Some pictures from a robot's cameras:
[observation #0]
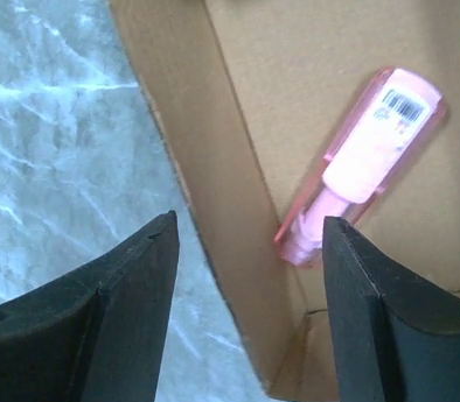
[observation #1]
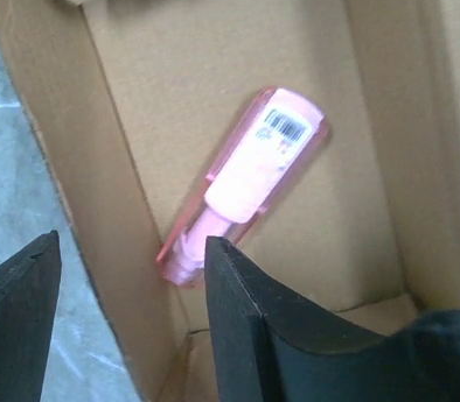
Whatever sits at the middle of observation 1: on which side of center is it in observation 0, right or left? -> Right.
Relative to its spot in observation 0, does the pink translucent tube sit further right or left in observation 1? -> Left.
